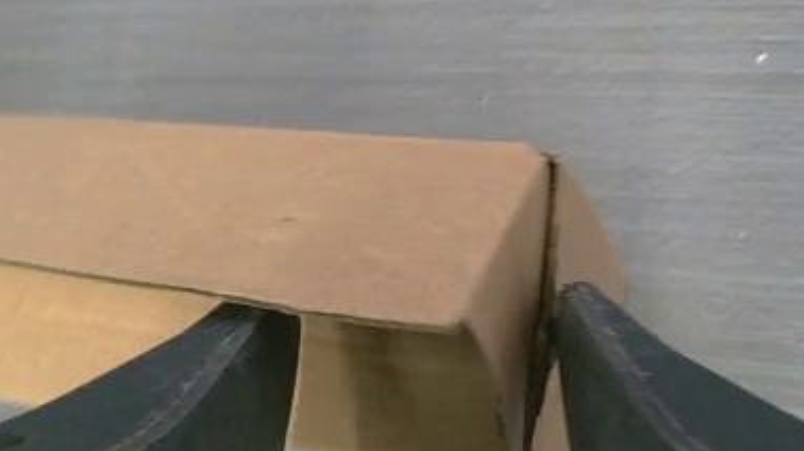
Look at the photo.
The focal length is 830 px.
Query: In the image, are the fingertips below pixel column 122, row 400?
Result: no
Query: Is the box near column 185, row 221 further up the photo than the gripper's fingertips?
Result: yes
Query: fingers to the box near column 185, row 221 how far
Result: 45 millimeters
